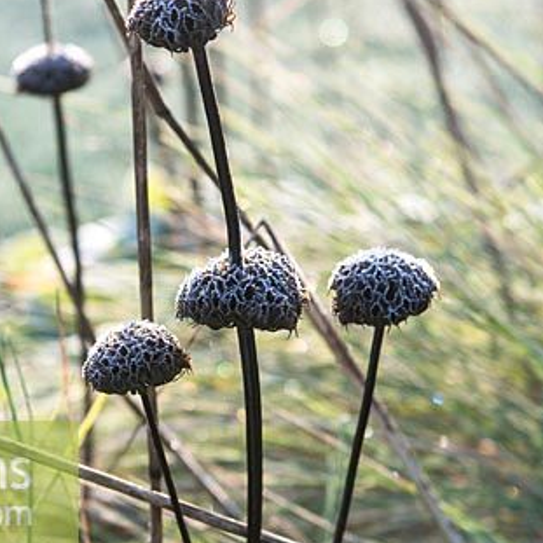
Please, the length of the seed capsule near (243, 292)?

approx. 4.0 cm

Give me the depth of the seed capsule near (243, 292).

approx. 77.2 cm

